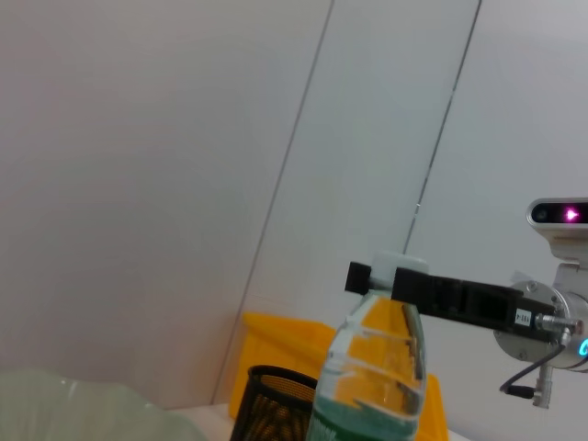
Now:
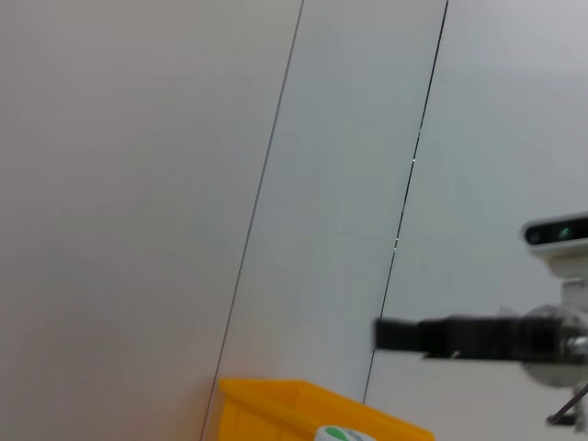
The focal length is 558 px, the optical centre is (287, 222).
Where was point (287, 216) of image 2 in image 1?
[315, 169]
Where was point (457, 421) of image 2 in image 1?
[461, 376]
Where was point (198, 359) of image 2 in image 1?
[225, 293]
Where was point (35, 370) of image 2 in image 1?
[84, 285]
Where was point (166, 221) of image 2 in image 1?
[205, 163]
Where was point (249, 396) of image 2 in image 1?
[270, 329]
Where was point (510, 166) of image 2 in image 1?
[537, 137]
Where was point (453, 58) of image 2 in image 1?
[492, 25]
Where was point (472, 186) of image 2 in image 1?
[498, 154]
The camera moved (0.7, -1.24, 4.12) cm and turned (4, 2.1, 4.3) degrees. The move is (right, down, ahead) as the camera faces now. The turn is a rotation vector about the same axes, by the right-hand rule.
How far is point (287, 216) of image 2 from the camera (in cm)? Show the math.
In image 1: (315, 169)
Lens distortion: small
With the camera's turn undone = (315, 169) rotated by (-4, -2.1, -4.3) degrees = (292, 207)
Disparity in y = 207 - 216 = -9 px, too small to triangulate
Estimated depth ≈ 70.9 cm
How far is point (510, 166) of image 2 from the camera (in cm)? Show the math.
In image 1: (537, 137)
Lens distortion: small
With the camera's turn undone = (537, 137) rotated by (-4, -2.1, -4.3) degrees = (505, 160)
Disparity in y = 160 - 166 = -6 px, too small to triangulate
Estimated depth ≈ 91.3 cm
